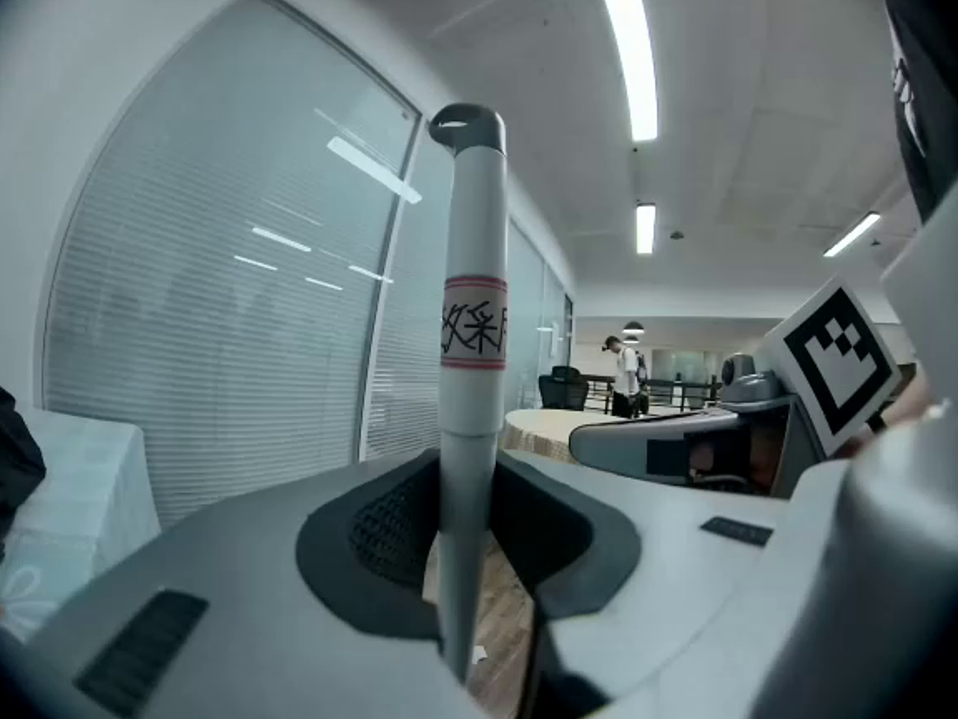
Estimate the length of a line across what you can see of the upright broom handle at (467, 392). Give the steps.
Physical size: about 2.1 cm
Edge pixels: (440, 393), (503, 392)
Apparent size = sqrt((503 - 440)^2 + (393 - 392)^2) = 63 px
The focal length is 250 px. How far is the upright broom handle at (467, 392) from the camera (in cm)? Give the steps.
Depth = focal length * physical size / apparent size = 250 * 2.1 / 63 = 8.3 cm
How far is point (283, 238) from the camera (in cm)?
71.4
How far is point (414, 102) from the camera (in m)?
1.094
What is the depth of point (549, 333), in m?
3.028
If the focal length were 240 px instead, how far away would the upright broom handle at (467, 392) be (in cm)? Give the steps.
Depth = focal length * physical size / apparent size = 240 * 2.1 / 63 = 8.0 cm
